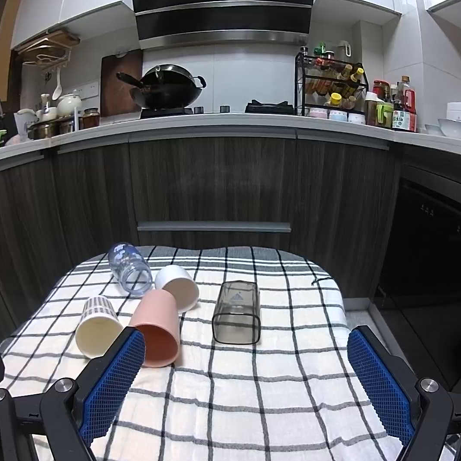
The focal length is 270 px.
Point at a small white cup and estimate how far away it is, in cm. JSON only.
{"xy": [177, 285], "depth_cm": 41.6}
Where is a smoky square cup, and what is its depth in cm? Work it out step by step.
Position in the image: (238, 313)
Endpoints: (214, 312), (259, 312)
Span in the image = 259 - 214 = 45 px
Real span ≈ 7.7 cm
Distance from the camera = focal length × real span / span in the image = 270 × 7.7 / 45 = 46.2 cm
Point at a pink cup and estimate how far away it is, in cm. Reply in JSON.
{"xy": [158, 326], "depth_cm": 30.3}
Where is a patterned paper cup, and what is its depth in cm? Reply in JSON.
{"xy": [97, 326], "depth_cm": 31.0}
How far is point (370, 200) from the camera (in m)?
0.92
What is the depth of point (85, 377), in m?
0.07
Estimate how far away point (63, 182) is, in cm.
89.3
